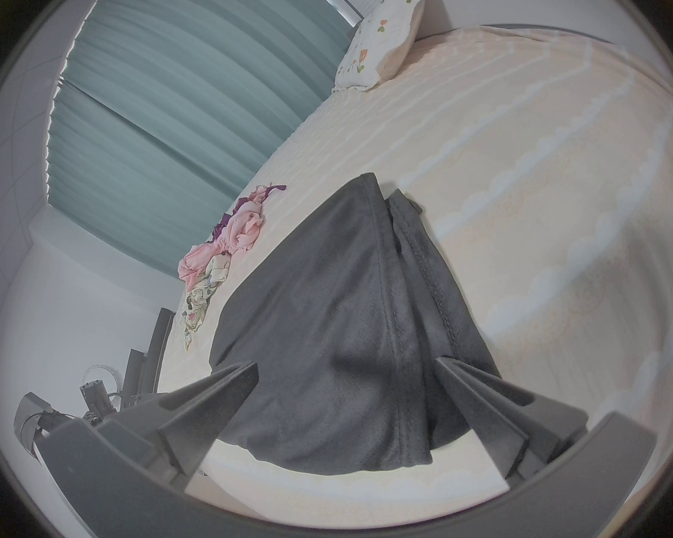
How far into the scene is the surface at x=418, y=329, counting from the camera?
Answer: Its depth is about 10.6 cm.
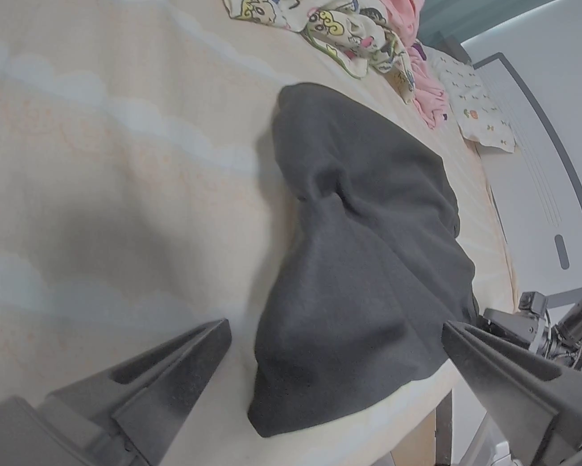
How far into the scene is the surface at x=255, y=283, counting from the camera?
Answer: Its depth is about 10.5 cm.
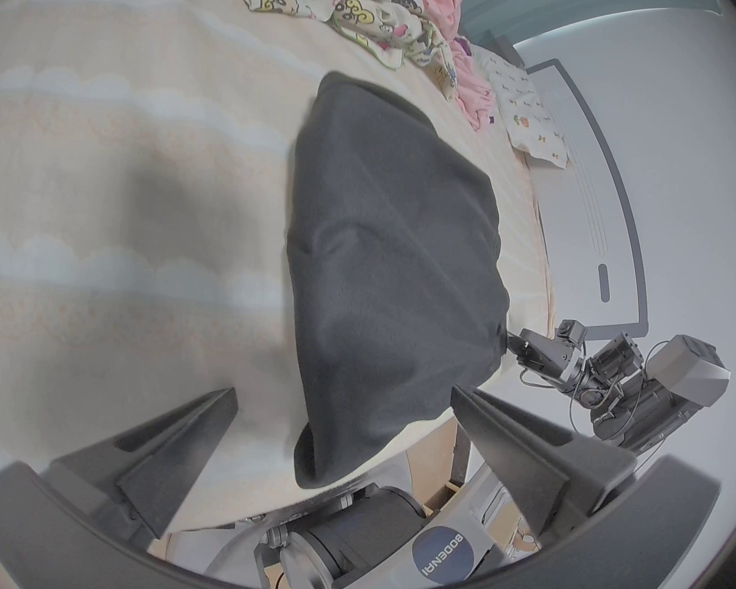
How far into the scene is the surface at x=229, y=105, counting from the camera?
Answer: Its depth is about 8.2 cm.
